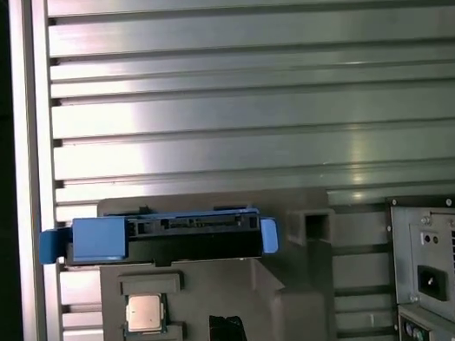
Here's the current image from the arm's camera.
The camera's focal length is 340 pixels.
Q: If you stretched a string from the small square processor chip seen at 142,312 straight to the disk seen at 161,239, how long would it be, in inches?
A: 6.4 in.
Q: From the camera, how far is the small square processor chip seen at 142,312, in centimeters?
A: 30.9 cm.
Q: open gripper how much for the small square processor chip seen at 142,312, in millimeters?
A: 34 mm.
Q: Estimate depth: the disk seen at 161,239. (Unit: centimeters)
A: 17.3 cm.
